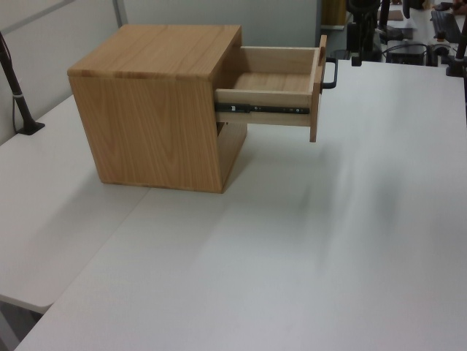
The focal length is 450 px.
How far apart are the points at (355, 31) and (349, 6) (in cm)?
5.9
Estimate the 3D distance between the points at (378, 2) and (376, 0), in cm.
0.9
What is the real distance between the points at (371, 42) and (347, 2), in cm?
13.8
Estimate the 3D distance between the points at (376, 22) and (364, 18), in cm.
9.6
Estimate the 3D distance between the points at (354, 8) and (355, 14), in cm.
1.2
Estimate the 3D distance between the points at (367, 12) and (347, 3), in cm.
4.8
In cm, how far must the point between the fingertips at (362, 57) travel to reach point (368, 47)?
4.4
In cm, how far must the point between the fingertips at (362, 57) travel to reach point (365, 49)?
4.4
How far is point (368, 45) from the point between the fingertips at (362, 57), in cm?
4.5
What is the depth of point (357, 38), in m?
0.96
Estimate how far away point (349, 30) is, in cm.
95.6
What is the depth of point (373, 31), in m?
1.04
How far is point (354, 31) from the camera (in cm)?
95.1
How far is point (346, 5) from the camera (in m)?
0.97
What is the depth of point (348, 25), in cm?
95.3
